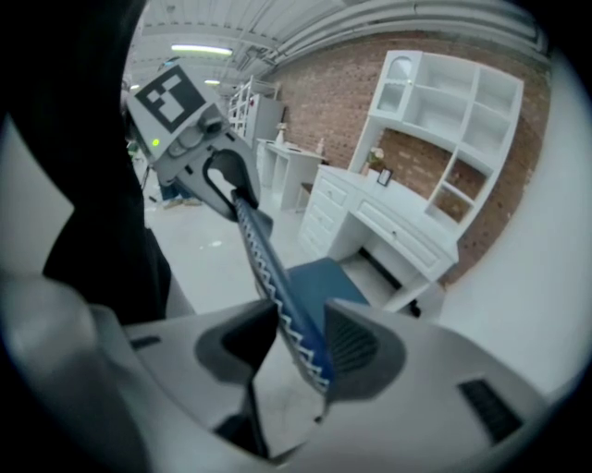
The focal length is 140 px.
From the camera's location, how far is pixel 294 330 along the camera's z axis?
0.070 m

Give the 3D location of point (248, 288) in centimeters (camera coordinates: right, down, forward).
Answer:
(-36.0, 39.4, 89.7)

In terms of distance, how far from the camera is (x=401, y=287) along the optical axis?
110.3 cm

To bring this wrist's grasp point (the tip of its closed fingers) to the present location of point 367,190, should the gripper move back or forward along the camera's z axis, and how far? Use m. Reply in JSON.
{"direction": "forward", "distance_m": 0.647}

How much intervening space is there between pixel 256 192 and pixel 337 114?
1935 millimetres

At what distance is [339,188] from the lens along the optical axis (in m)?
0.872

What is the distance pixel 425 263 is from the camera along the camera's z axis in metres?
0.509

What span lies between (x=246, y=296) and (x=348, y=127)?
195.7 cm

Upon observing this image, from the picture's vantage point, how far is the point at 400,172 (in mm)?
1029

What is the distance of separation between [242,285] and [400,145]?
5.720ft

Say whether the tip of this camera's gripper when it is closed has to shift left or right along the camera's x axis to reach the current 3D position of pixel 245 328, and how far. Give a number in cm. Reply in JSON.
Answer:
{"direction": "left", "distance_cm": 2.4}

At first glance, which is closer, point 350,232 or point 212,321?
point 212,321

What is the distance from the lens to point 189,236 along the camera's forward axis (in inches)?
42.13

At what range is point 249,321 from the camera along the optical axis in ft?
0.231

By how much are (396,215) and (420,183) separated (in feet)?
2.312

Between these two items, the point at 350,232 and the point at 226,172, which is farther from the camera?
the point at 350,232

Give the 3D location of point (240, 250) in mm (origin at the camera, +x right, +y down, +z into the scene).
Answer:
(-503, 157, 1123)

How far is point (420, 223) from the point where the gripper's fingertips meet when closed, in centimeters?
78.3

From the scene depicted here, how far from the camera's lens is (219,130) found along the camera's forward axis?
123mm

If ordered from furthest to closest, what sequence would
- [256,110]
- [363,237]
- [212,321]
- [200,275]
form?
[256,110] > [363,237] > [200,275] > [212,321]

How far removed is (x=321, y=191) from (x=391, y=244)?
0.610m

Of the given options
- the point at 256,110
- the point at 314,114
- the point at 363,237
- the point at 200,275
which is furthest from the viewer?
the point at 256,110

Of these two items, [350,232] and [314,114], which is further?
[314,114]

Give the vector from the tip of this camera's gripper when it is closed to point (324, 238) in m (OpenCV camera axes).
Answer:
(0.198, -0.003, 0.973)

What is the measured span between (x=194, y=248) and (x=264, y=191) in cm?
133.8

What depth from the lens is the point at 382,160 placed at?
1139 mm

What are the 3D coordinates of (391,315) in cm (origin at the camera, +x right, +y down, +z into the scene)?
(5.1, 4.6, 6.2)
